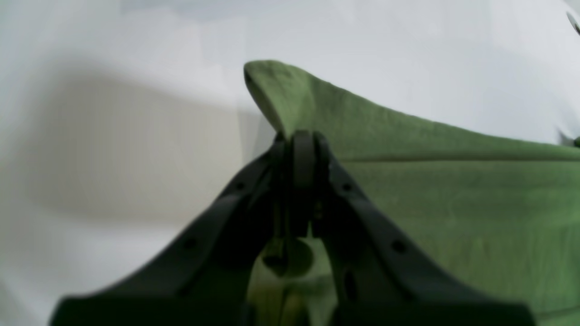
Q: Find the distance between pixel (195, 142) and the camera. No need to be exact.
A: Close to 0.19 meters.
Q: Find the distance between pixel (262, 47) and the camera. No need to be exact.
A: Close to 0.23 meters.
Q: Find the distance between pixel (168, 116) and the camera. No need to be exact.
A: Close to 0.19 meters.
